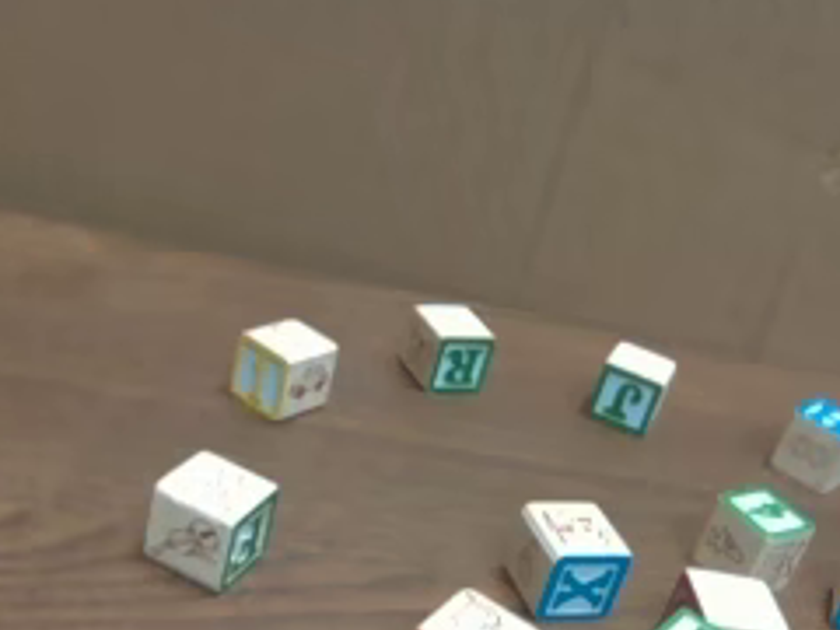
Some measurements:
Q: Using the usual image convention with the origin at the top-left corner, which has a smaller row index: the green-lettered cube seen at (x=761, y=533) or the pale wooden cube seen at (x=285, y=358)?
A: the pale wooden cube
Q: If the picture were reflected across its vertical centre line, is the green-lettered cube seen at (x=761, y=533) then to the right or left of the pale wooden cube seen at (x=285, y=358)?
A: left
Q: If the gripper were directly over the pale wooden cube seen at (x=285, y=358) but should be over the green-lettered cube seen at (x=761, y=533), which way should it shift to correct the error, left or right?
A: right
